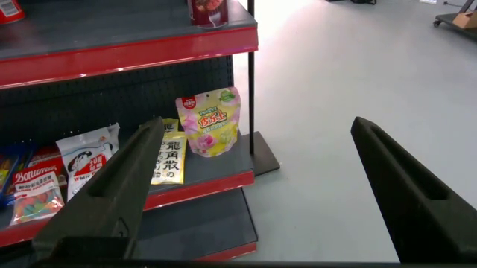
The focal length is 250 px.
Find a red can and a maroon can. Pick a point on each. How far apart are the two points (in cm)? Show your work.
Red can: pixel (12, 13), depth ≈ 46.6 cm
Maroon can: pixel (209, 11), depth ≈ 38.7 cm
Difference across the image ≈ 38.3 cm
Depth difference = 46.6 - 38.7 = 7.9 cm
Total distance = √(difference across the image² + depth difference²) = √(38.3² + 7.9²) = 39.1 cm
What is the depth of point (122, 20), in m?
0.453
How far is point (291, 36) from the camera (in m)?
2.313
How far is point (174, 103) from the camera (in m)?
0.855
